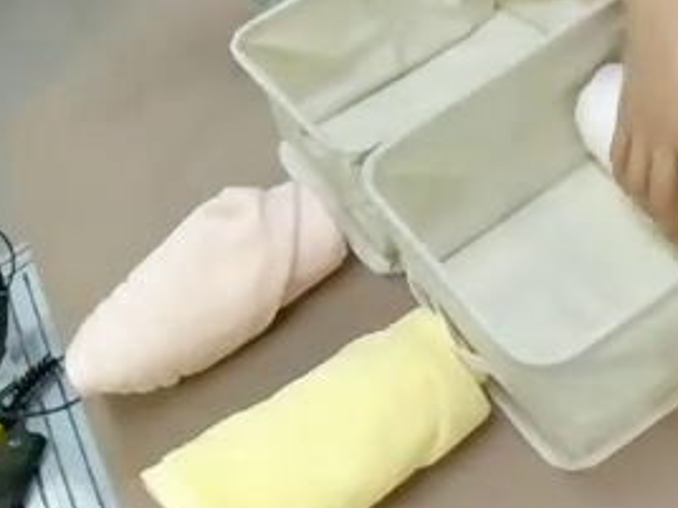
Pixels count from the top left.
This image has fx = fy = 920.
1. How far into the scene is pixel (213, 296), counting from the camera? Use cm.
69
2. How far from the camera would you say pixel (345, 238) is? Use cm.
73
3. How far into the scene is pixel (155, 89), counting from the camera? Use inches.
40
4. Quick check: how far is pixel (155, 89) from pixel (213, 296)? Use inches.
16
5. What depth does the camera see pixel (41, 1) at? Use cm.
341
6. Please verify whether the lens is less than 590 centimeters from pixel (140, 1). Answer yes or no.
yes
